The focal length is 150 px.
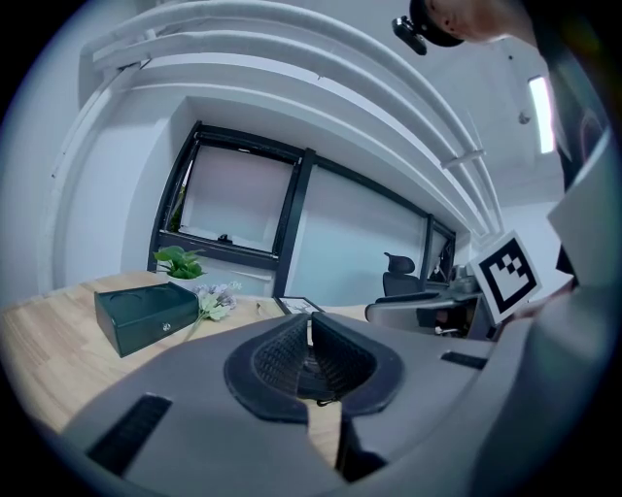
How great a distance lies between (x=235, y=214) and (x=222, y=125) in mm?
709

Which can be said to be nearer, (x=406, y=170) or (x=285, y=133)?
(x=285, y=133)

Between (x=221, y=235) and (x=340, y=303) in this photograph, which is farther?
(x=340, y=303)

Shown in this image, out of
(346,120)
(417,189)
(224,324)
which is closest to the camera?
(224,324)

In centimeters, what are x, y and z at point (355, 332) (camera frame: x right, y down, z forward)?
(2.6, 5.1, 7.6)

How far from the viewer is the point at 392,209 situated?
4.679 ft

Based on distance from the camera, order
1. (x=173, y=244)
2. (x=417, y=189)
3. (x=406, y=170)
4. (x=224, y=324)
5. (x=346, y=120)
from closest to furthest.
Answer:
1. (x=224, y=324)
2. (x=173, y=244)
3. (x=346, y=120)
4. (x=406, y=170)
5. (x=417, y=189)

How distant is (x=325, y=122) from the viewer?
798 mm

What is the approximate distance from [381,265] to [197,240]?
1608 mm

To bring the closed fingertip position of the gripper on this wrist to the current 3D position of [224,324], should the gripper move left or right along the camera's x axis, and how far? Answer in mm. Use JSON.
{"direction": "left", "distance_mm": 269}

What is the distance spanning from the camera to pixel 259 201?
3.511 feet

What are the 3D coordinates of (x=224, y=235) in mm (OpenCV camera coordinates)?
(-650, -75, 1031)

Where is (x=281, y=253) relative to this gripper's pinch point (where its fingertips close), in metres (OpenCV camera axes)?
(-0.201, 0.006, 0.868)

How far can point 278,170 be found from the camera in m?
1.059

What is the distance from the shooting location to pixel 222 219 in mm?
1018

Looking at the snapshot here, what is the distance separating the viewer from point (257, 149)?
92.5 centimetres

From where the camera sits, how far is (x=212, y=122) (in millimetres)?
784

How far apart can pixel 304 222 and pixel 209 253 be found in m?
0.718

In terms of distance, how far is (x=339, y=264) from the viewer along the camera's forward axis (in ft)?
4.077

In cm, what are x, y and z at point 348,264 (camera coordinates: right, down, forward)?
(34.3, 17.3, 127.2)

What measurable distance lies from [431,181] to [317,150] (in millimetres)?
1201

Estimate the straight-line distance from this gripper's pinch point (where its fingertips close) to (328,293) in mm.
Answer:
1174

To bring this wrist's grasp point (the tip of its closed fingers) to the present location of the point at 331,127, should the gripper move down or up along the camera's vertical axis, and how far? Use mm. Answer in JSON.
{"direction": "up", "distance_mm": 835}

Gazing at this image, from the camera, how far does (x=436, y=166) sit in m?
1.038

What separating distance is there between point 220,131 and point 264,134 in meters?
0.349

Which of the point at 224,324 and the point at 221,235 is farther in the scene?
the point at 221,235

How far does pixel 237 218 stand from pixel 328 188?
30.69 inches
